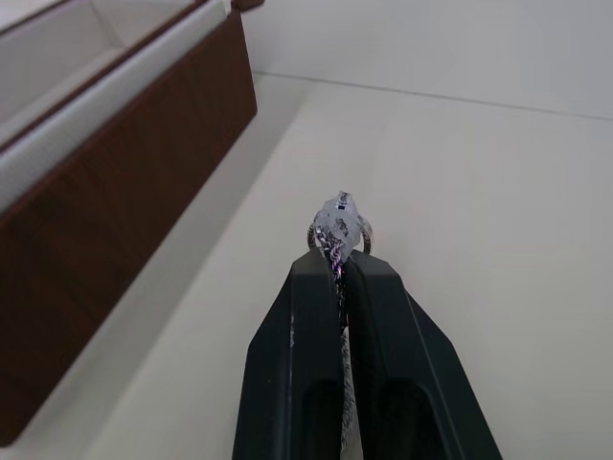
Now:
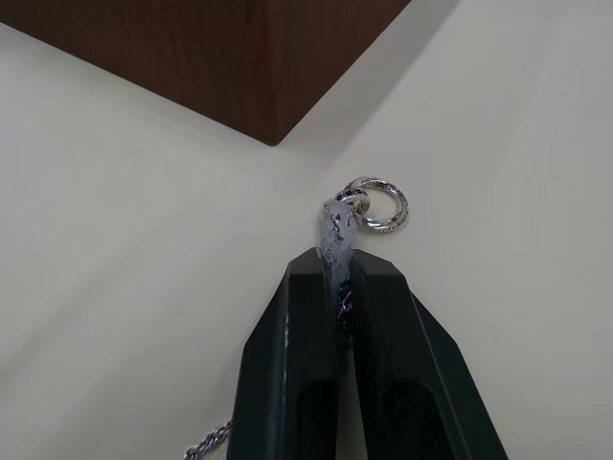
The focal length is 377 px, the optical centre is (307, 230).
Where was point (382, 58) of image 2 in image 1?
[179, 257]
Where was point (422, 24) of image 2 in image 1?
[232, 193]
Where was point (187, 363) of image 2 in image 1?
out of view
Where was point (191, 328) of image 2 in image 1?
out of view
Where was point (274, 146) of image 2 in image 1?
[12, 447]
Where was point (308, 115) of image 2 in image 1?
[72, 375]
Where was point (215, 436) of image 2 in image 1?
out of view
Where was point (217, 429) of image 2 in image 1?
out of view
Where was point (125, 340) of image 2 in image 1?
out of view
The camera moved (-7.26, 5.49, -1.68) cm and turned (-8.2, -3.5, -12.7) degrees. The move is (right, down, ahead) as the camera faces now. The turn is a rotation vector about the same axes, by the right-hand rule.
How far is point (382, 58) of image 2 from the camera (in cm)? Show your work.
In image 1: (179, 257)
Lens distortion: small
Without the rotation = (179, 257) rotated by (8.2, 3.5, 12.7) degrees = (207, 177)
Disparity in x = 207 − 382 = -175 px
Pixels from centre = 207 − 307 = -100 px
Depth = (focal length × move right − pixels from centre × move ahead) ÷ disparity = (377 × (-7.26) − (-100) × (-1.68)) ÷ (-175) = (-2737.02 − 168) ÷ (-175) = -2905.02 ÷ (-175) = 16.6 cm
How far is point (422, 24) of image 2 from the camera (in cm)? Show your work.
In image 1: (232, 193)
Lens distortion: small
Without the rotation = (232, 193) rotated by (8.2, 3.5, 12.7) degrees = (270, 125)
Disparity in x = 270 − 422 = -152 px
Pixels from centre = 270 − 307 = -37 px
Depth = (focal length × move right − pixels from centre × move ahead) ÷ disparity = (377 × (-7.26) − (-37) × (-1.68)) ÷ (-152) = (-2737.02 − 62.16) ÷ (-152) = -2799.18 ÷ (-152) = 18.4 cm
